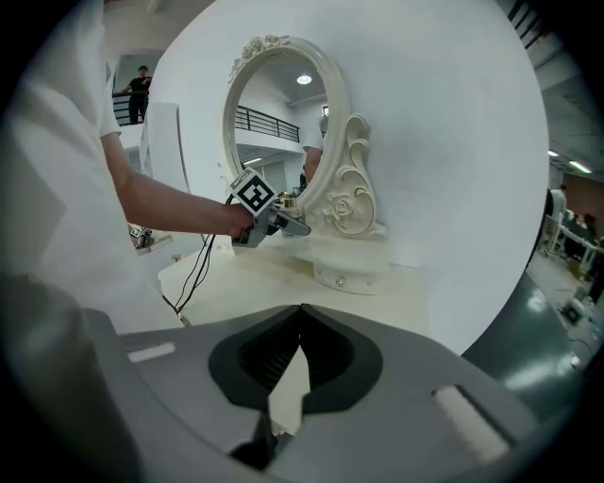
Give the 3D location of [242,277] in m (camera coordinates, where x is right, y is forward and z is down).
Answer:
(-0.212, 0.462, 0.136)

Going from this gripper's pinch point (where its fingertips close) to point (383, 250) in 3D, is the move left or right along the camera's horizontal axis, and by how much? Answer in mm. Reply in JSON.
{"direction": "right", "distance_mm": 214}

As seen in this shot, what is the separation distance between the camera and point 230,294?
0.388 meters

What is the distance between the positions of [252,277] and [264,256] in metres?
0.137

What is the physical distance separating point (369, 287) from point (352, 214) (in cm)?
19.5

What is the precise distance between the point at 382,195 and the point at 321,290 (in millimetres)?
298

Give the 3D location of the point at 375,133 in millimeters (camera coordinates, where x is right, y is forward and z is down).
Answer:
(173, 275, -253)

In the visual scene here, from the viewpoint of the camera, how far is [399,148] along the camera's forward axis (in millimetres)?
265

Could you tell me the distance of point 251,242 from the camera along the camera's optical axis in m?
0.316

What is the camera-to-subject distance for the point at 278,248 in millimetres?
437

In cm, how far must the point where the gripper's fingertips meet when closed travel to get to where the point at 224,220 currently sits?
25.0

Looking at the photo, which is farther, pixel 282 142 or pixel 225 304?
pixel 282 142

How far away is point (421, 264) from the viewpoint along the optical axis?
350 mm

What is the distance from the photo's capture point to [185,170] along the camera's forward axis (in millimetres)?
924

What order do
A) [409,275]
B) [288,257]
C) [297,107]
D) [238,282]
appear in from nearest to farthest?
[409,275] → [238,282] → [288,257] → [297,107]

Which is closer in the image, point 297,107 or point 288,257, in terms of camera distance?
point 288,257

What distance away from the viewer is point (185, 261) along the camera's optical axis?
607 millimetres

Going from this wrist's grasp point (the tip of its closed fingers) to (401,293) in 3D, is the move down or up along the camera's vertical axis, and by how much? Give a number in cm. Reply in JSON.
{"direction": "down", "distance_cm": 8.8}

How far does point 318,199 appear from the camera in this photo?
1.353 feet

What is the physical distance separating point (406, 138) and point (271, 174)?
202.57 inches

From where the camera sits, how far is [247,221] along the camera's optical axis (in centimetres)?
30.2

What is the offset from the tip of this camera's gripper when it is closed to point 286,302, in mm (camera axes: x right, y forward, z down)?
(-37, 243, 112)

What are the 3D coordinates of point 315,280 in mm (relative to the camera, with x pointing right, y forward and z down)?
(37, 410, 124)

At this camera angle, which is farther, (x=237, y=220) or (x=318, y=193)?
(x=318, y=193)

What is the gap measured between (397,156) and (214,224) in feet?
1.445

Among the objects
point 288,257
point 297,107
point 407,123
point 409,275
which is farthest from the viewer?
point 297,107

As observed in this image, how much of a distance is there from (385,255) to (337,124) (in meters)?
0.346
